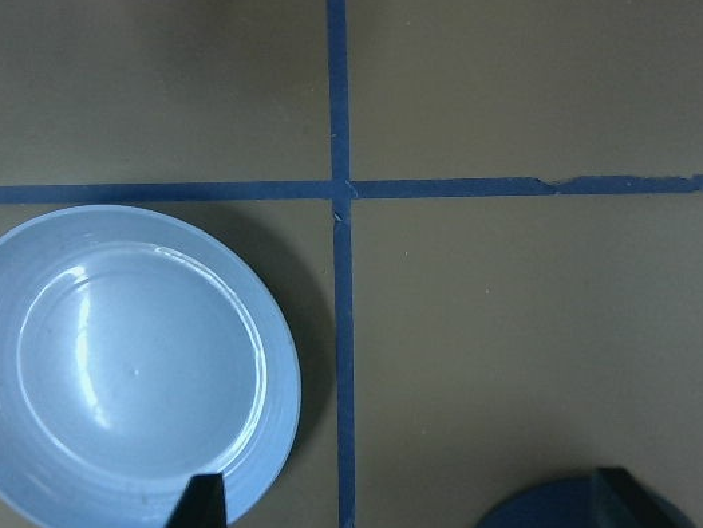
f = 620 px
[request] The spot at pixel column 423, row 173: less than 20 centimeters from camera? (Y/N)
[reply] N
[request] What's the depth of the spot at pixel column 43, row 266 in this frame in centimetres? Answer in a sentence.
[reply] The range from the camera to the spot at pixel column 43, row 266 is 34.6 centimeters.
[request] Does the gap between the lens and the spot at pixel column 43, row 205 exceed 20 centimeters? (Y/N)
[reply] Y
